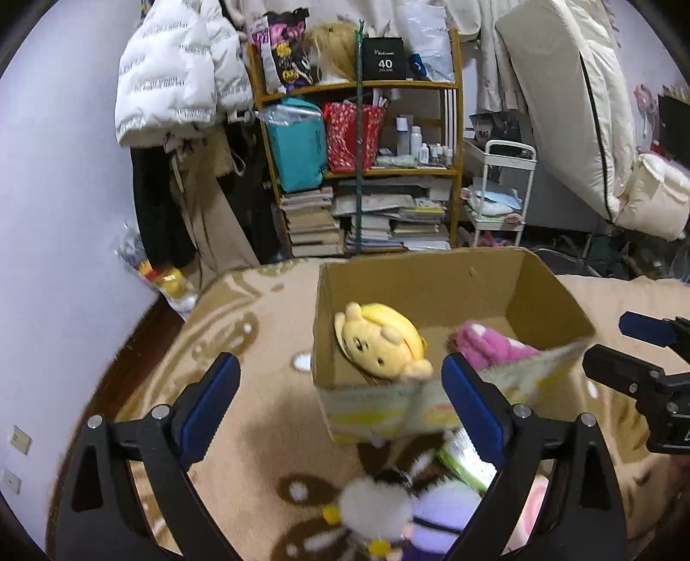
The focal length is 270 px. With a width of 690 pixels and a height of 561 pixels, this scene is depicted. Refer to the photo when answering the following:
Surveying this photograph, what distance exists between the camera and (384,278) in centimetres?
27.5

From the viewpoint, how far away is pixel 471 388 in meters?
0.081

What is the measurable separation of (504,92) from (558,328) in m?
1.012

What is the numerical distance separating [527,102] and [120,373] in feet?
6.344

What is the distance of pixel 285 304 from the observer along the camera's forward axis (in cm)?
38.5

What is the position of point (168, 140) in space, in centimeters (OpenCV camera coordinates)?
(-49.2, -40.3, 55.9)

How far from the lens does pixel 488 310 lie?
306 mm

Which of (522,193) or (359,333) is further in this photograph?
(522,193)

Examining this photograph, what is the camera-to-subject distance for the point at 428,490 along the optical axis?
0.497 feet

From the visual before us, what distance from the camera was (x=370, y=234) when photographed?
102.5 centimetres

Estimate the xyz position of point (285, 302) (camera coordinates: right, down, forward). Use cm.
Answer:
(-8.3, 3.1, 38.9)

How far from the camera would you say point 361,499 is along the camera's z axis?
14.3 cm

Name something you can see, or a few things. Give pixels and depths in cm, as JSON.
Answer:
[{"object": "fuzzy yellow bear plush", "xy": [380, 337], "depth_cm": 22.4}]

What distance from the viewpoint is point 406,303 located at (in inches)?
11.52

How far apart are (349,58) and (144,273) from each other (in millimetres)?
1043

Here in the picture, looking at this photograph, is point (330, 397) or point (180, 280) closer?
point (330, 397)

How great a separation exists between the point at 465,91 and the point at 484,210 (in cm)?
59.6

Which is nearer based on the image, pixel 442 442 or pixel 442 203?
pixel 442 442
